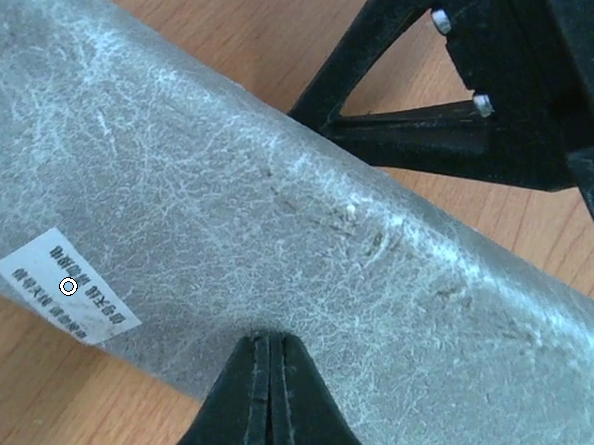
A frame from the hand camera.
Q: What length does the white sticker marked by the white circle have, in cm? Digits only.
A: 2.6
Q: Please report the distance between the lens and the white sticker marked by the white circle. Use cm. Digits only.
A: 9.8
